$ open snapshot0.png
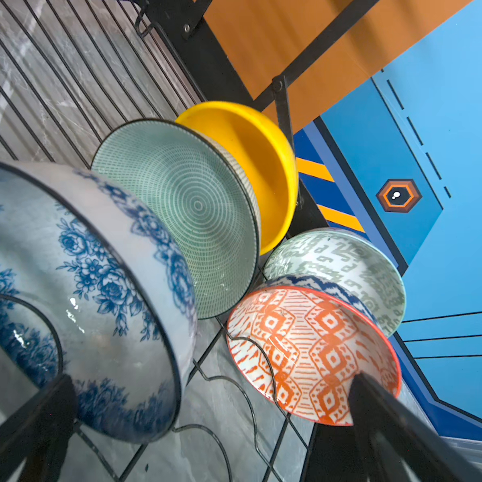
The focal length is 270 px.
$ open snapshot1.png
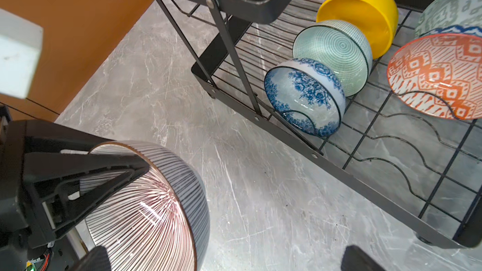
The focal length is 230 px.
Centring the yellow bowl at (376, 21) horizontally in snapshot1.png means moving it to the left.
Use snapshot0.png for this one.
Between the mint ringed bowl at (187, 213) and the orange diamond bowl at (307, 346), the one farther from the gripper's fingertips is the orange diamond bowl.
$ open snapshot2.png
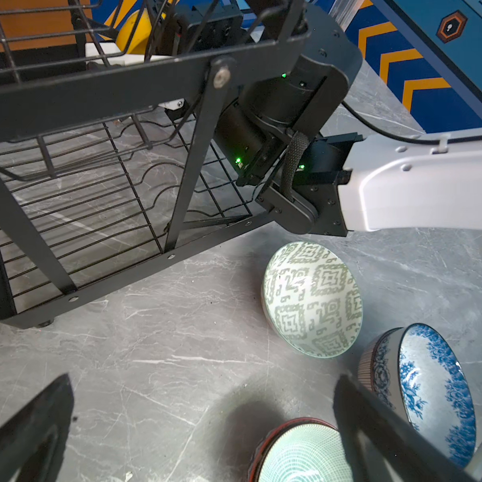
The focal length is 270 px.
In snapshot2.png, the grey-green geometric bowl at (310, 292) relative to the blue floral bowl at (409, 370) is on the left.
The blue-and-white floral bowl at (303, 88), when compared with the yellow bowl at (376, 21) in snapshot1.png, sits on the left.
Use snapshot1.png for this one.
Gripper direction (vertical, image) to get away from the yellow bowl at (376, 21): down.
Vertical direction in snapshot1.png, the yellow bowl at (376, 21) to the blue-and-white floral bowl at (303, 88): down.
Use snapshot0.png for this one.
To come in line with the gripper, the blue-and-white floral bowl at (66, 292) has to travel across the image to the right.
